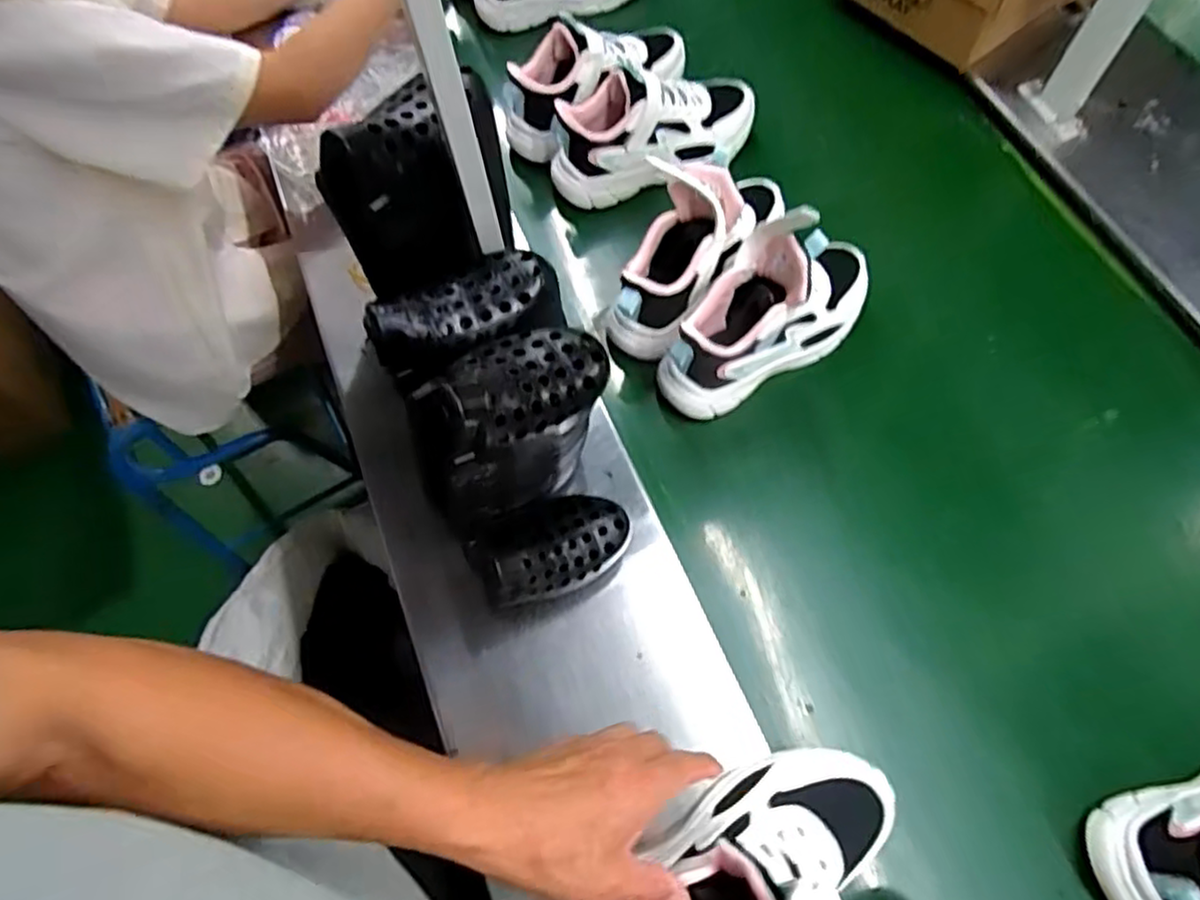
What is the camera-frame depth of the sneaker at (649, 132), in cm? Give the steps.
Edge pixels: (549, 169), (755, 96)
Actual size across the line of sight ≈ 23.8 cm
Size in pixels = sqrt((755 - 549)^2 + (169 - 96)^2) = 219 px
Focal length ≈ 700 px
Depth = focal length * actual size / size in pixels = 700 * 23.8 / 219 = 76.1 cm
